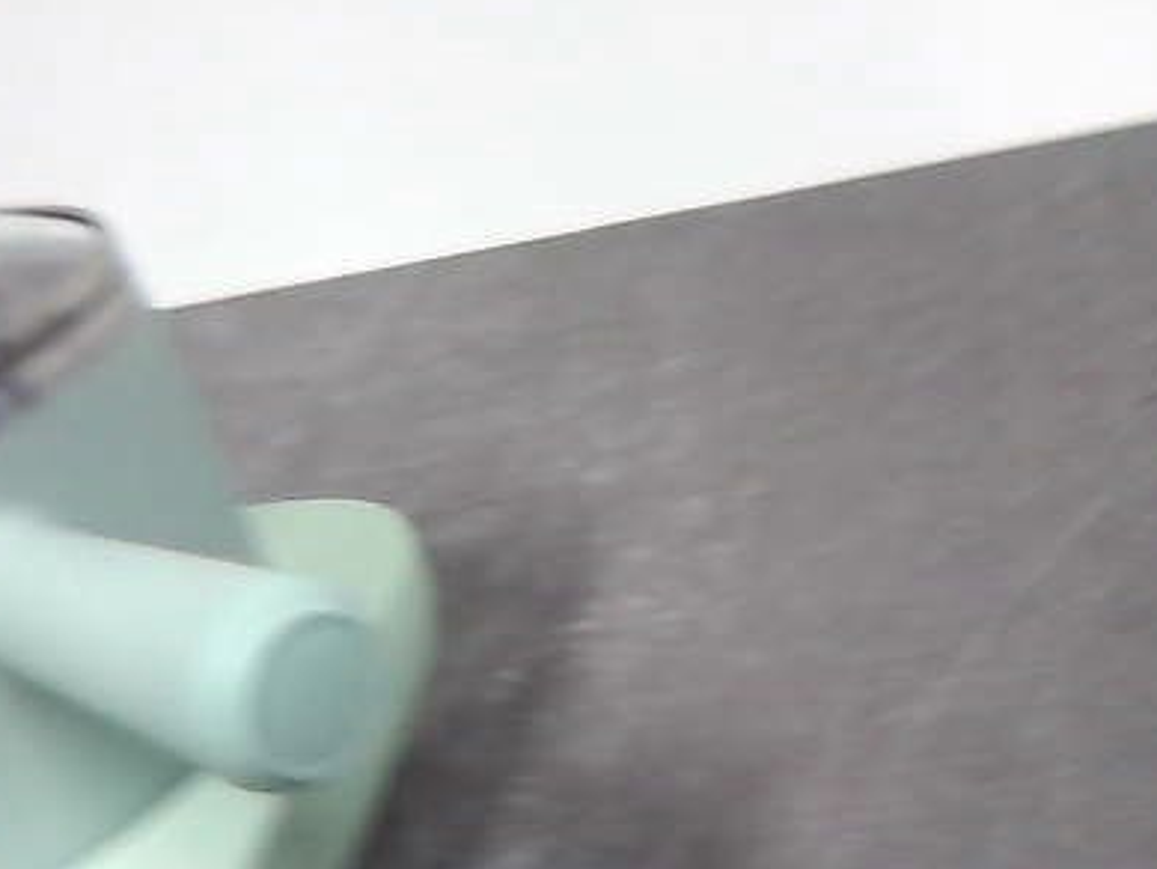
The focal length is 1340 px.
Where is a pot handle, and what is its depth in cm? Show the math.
Position in the image: (173, 653)
Endpoints: (132, 731), (172, 551)
Size in pixels = sqrt((172 - 132)^2 + (731 - 551)^2) = 184 px
Physical size: about 2.8 cm
Distance = focal length * physical size / size in pixels = 1340 * 2.8 / 184 = 20.4 cm
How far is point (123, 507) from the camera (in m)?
0.254
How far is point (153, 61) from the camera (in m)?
0.695
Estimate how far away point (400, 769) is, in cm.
35.5
